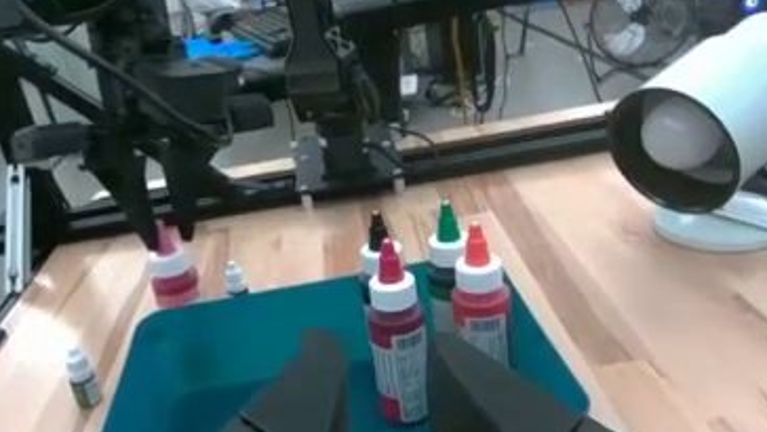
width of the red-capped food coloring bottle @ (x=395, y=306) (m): 0.032
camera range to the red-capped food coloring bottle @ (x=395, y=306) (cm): 39.8
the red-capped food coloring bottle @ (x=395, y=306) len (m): 0.119
